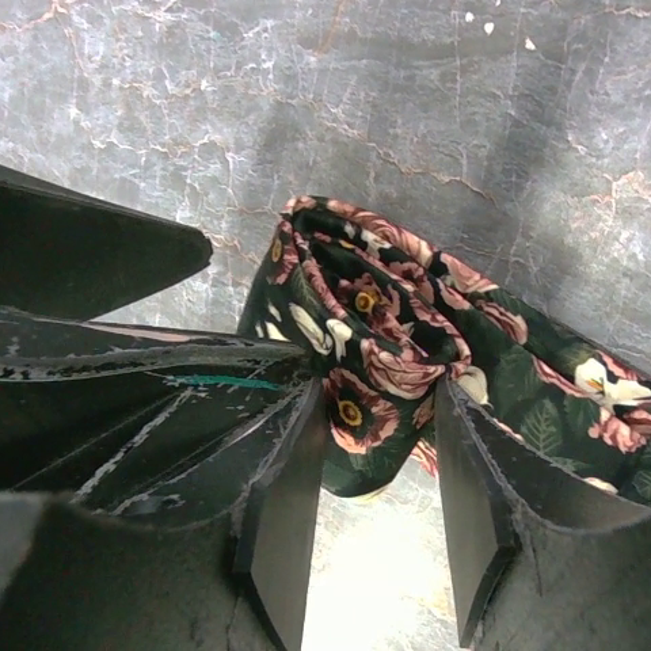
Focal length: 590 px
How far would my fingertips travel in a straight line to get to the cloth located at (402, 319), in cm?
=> about 2.0 centimeters
